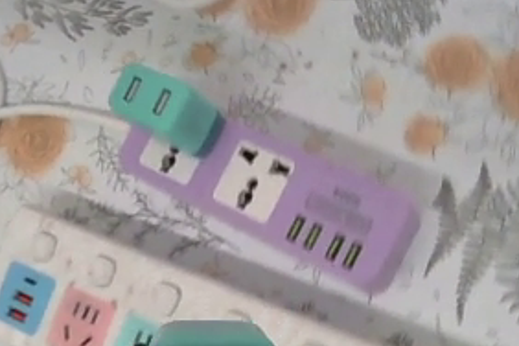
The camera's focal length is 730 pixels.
<question>Approaching the purple plastic power strip to sweep it over to the teal plug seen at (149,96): come at it from the right or left, in camera terms?</question>
<answer>right</answer>
<question>To drag the teal plug toward the centre of the photo, which way should it be pulled, right or left?</question>
<answer>right</answer>
<question>Looking from the bottom of the picture upward, is the purple plastic power strip seen earlier than the teal plug?</question>
<answer>yes</answer>
<question>If the robot collected items in top-down order as shown in the photo, which of the teal plug or the purple plastic power strip would be collected later?</question>
<answer>the purple plastic power strip</answer>
